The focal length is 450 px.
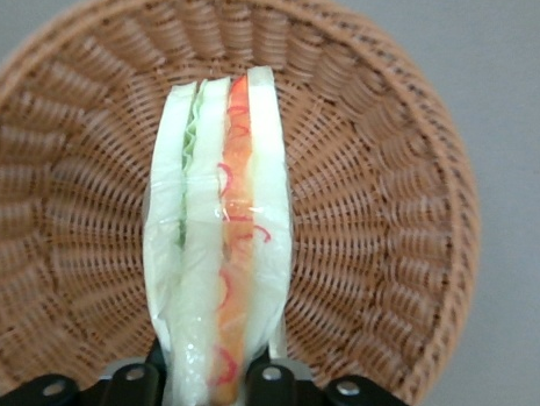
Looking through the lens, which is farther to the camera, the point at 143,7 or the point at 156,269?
the point at 143,7

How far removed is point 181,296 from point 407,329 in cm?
18.3

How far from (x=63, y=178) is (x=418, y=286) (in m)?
0.226

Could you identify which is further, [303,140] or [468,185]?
[303,140]

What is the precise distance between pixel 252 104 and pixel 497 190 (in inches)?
8.59

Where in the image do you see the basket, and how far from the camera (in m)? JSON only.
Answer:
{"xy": [375, 201], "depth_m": 0.288}

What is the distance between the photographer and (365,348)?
0.287 meters

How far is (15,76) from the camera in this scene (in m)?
0.225

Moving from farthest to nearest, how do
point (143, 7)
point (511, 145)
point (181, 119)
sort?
point (511, 145), point (143, 7), point (181, 119)

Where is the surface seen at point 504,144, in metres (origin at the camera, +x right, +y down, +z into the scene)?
(0.153, -0.038, 0.300)

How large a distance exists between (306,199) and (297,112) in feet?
0.177

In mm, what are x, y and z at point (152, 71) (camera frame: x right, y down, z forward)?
(-71, -80, 269)

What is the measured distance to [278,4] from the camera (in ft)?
0.739

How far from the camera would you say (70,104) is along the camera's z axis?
25.8 centimetres

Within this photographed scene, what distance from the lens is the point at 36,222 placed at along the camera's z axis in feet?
0.915

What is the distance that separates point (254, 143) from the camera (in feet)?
0.479

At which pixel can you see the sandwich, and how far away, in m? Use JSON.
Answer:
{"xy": [217, 257], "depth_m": 0.130}

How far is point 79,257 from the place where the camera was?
284mm

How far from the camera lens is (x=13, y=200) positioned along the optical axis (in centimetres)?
26.0
